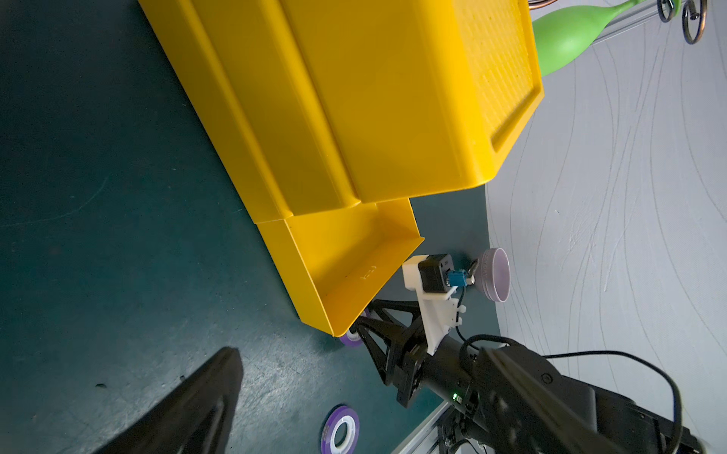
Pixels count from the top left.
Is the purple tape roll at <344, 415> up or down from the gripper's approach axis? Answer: It's down.
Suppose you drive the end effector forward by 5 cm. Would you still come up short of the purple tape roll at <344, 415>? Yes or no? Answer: yes
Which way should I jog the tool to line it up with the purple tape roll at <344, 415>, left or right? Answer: Should be left.
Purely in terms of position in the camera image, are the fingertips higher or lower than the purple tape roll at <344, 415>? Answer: In the camera image, the fingertips appear higher than the purple tape roll at <344, 415>.
